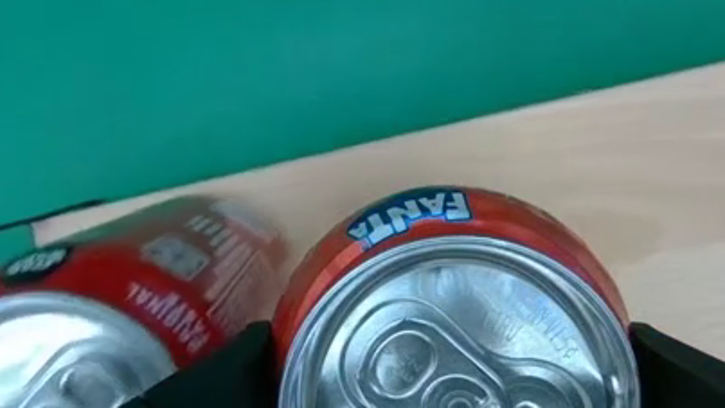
**Question:** How much distance separates the camera from the red Coca-Cola can located at (51, 372)? A rough figure will do. Use a full sentence.
**Answer:** The red Coca-Cola can located at (51, 372) has a depth from the camera of 4in.

**Question:** distance from camera to the orange Fanta can located at (454, 378)? A rough figure will do. Use a full sentence.
**Answer:** The range from the camera to the orange Fanta can located at (454, 378) is 3in.

**Question:** Verify: the spot at pixel (528, 292) has smaller depth from the camera than the spot at pixel (697, 169).
**Answer:** Yes

**Question:** i need the depth for the spot at pixel (366, 308)
A rough figure will do. Use a full sentence.
**Answer:** From the lens, the spot at pixel (366, 308) is about 3in away.

**Question:** From where this photo was taken, how far away is the spot at pixel (277, 105)? A rough figure will do. Use a full sentence.
**Answer:** The camera is separated from the spot at pixel (277, 105) by 10in.

**Question:** How far is the spot at pixel (416, 15) beyond the spot at pixel (74, 295) as seen from the camera? A rough figure will do. Use a full sentence.
**Answer:** Measured from the camera, the spot at pixel (416, 15) sits behind the spot at pixel (74, 295) by 6in.

